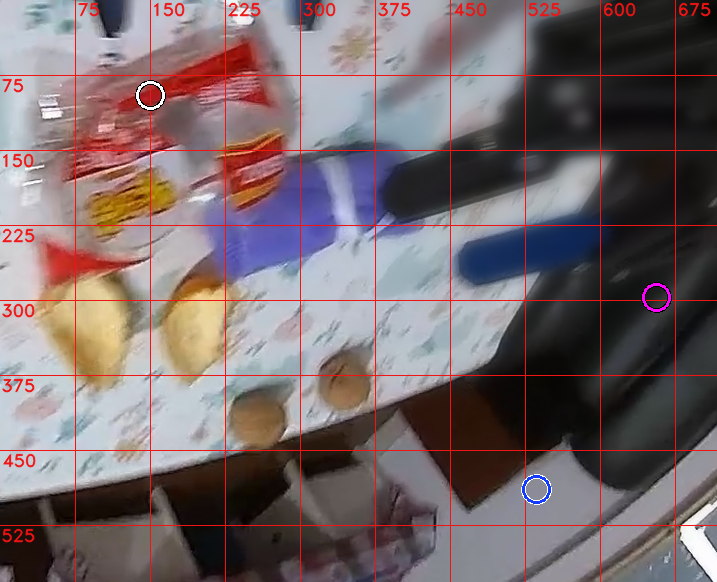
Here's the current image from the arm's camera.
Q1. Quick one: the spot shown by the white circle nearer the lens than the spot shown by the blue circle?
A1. Yes

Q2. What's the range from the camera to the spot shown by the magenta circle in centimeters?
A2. 136.4 centimeters

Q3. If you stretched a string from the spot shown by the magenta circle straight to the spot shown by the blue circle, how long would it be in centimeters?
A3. 79.9 centimeters

